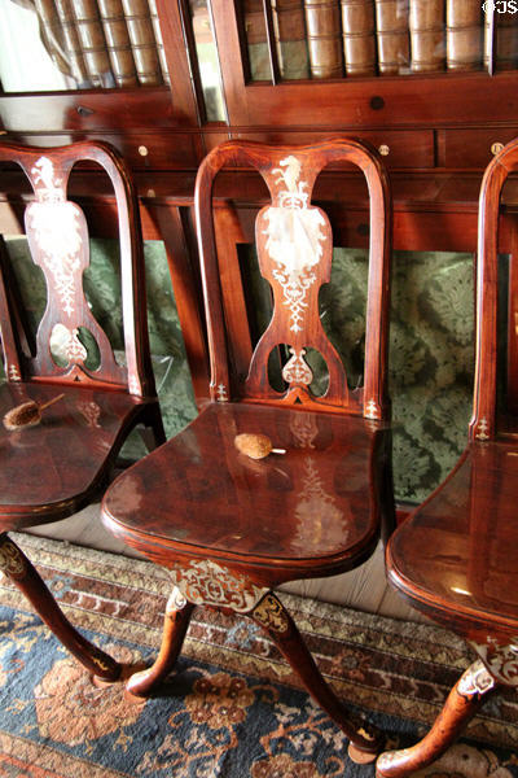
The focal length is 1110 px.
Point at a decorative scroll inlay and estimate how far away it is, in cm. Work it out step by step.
Position in the image: (294, 239)
Opposite edges: (290, 154), (298, 331)
Apparent size = √((298 - 290)² + (331 - 154)²) = 177 px
Actual size ≈ 36.7 cm
Depth = focal length × actual size / apparent size = 1110 × 36.7 / 177 = 230.2 cm
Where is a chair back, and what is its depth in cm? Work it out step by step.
Position in the image: (294, 279)
Opposite edges: (286, 147), (299, 406)
Apparent size = √((299 - 286)² + (406 - 147)²) = 259 px
Actual size ≈ 54.3 cm
Depth = focal length × actual size / apparent size = 1110 × 54.3 / 259 = 232.7 cm
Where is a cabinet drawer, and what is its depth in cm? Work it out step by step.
Position in the image: (382, 140)
Opposite edges: (235, 132), (431, 148)
Apparent size = √((431 - 235)² + (148 - 132)²) = 197 px
Actual size ≈ 40.7 cm
Depth = focal length × actual size / apparent size = 1110 × 40.7 / 197 = 229.3 cm
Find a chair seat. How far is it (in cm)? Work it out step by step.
Position in the image: (257, 494)
Opposite edges: (104, 505), (381, 479)
Apparent size = √((381 - 104)² + (505 - 479)²) = 278 px
Actual size ≈ 54.2 cm
Depth = focal length × actual size / apparent size = 1110 × 54.2 / 278 = 216.4 cm
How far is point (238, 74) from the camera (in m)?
2.362
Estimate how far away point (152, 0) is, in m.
2.400
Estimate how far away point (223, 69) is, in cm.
237.0
